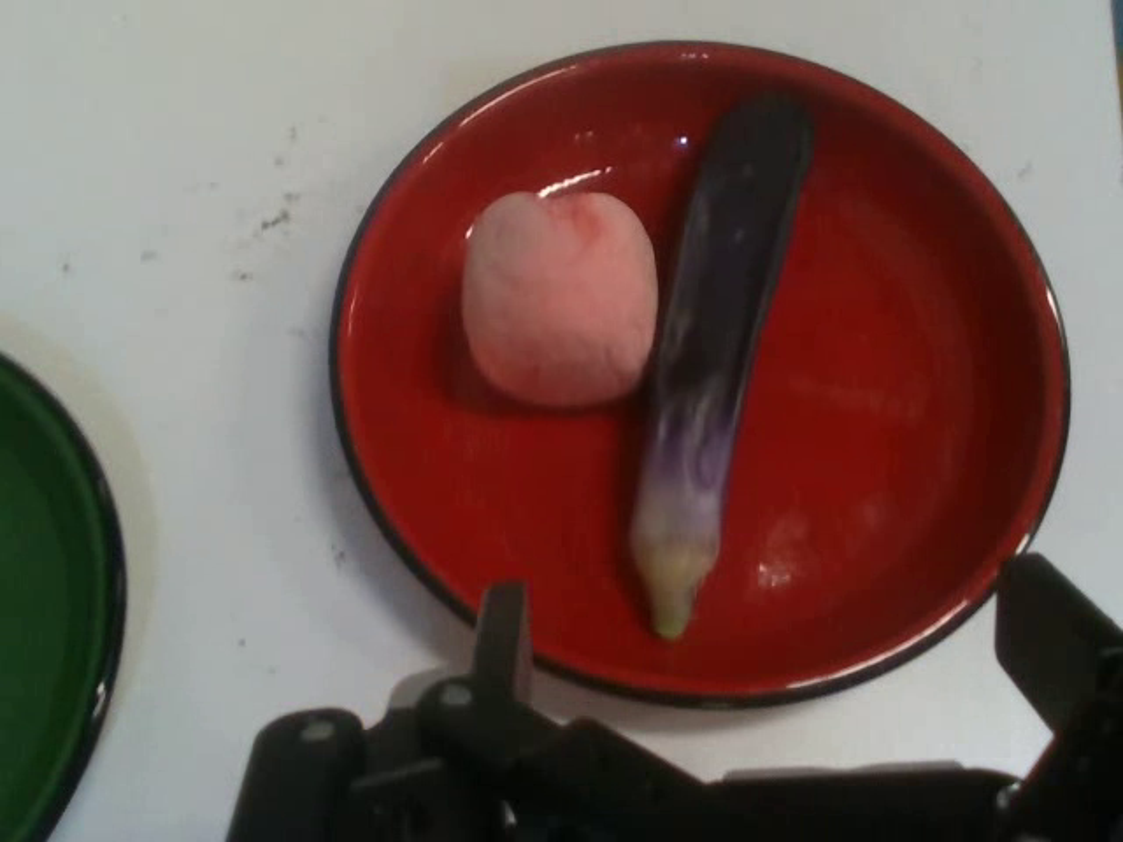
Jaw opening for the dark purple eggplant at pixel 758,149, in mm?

about 31 millimetres

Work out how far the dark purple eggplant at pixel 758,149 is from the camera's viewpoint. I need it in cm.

about 37.5 centimetres

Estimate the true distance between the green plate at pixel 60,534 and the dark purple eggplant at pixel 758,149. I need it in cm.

about 26.9 centimetres

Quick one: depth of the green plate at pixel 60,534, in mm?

about 351 millimetres

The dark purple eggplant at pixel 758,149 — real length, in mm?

about 187 millimetres

